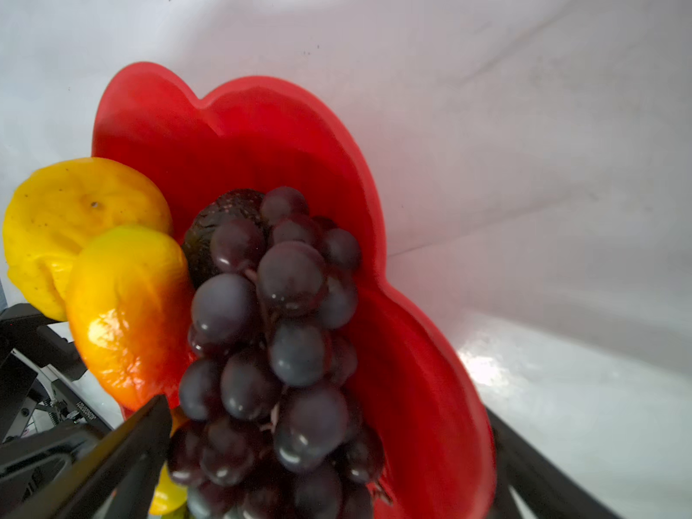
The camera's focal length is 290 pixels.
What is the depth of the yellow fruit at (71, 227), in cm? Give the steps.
Physical size: about 6.9 cm
Edges: (10, 278), (139, 172)
Apparent size = sqrt((139 - 10)^2 + (278 - 172)^2) = 167 px
Depth = focal length * physical size / apparent size = 290 * 6.9 / 167 = 12.0 cm
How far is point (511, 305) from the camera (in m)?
0.113
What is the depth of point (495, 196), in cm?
10.6
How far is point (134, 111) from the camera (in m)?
0.122
